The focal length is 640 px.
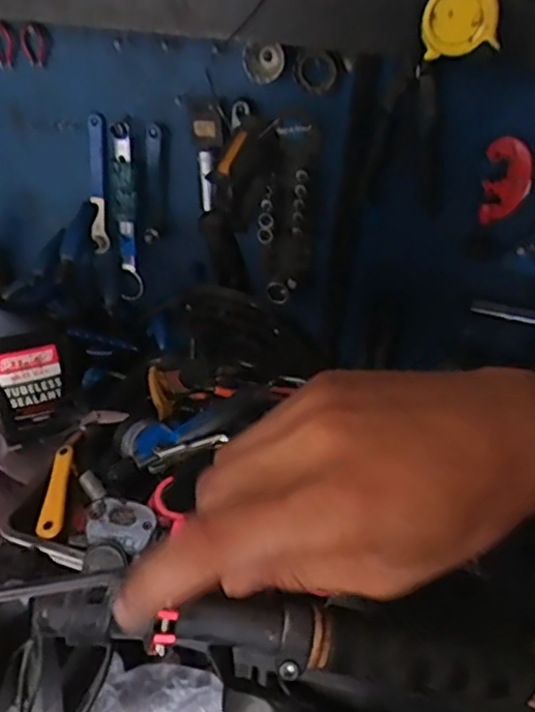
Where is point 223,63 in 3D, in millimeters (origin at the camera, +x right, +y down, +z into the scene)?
(-54, -354, 775)

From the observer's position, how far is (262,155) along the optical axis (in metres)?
0.605

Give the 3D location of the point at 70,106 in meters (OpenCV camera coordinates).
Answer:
(-0.269, -0.342, 0.874)

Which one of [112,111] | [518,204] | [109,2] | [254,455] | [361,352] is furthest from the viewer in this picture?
[361,352]

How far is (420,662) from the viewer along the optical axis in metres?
0.328

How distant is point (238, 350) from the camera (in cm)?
70.9

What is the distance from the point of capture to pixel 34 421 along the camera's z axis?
93.9cm

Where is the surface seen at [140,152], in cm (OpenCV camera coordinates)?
(-17.3, -27.7, 87.1)

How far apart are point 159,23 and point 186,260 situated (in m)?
0.390

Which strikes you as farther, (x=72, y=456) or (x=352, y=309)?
(x=352, y=309)

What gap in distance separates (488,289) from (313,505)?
701 mm

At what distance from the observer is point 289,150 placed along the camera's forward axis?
816 millimetres

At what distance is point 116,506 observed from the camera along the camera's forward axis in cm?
32.8

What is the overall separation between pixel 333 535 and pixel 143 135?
0.764m

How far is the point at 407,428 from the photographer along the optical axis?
0.225m

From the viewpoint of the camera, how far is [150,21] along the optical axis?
0.582 m

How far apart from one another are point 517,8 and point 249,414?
52.7 cm

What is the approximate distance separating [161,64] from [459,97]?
0.366 metres

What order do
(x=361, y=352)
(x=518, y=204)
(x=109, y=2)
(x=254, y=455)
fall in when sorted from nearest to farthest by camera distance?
(x=254, y=455), (x=109, y=2), (x=518, y=204), (x=361, y=352)

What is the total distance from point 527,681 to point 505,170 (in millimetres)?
588

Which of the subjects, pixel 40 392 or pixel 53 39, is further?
pixel 40 392

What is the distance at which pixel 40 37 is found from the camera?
831 millimetres

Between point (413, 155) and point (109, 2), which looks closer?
point (109, 2)
